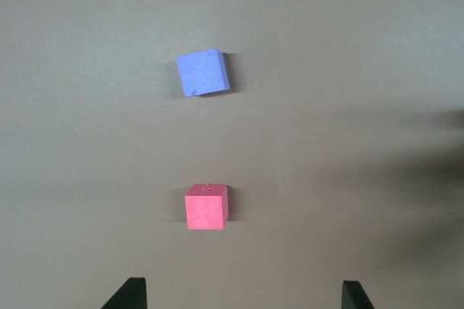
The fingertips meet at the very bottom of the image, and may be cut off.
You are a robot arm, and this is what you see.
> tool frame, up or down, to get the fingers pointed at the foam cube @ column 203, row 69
Up
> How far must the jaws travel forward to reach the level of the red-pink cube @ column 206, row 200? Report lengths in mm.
371 millimetres
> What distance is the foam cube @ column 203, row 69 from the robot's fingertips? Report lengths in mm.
389 millimetres
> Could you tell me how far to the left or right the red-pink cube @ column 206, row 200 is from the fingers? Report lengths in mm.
Left 85 millimetres
